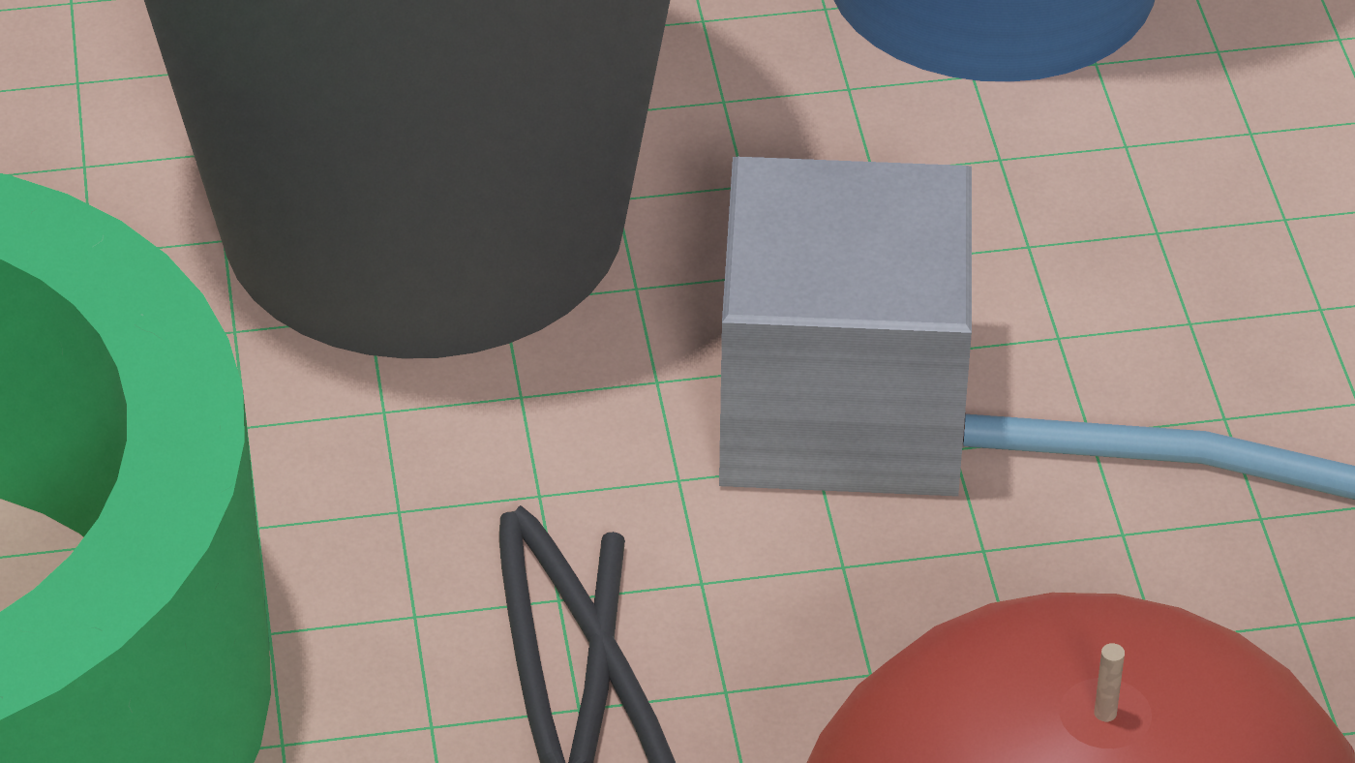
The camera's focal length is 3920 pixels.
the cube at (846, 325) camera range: 52.2 cm
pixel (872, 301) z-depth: 52.4 cm
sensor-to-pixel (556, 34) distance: 51.7 cm
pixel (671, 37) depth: 61.5 cm
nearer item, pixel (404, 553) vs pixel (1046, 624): pixel (1046, 624)
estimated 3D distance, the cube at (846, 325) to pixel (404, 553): 6.9 cm
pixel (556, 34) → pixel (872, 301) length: 5.5 cm
